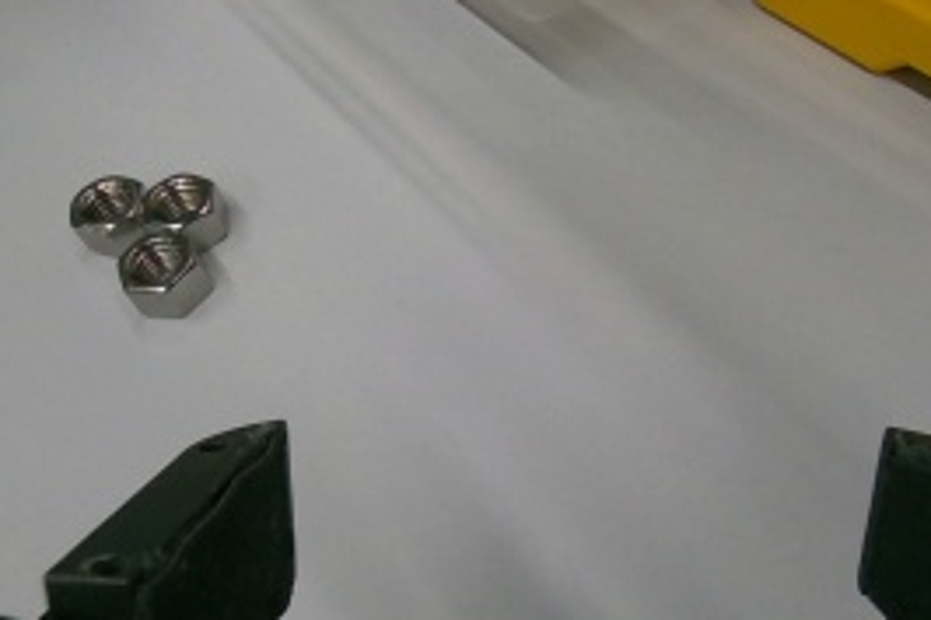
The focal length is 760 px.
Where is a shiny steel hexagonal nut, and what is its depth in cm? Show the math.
Location: (180, 201)
Endpoints: (153, 186), (226, 228)
Size in the image = √((226 - 153)² + (228 - 186)²) = 84 px
True size ≈ 2.4 cm
Depth = focal length × true size / size in the image = 760 × 2.4 / 84 = 21.7 cm
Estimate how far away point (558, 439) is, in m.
0.185
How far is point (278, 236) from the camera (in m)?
0.225
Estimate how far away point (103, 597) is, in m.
0.062
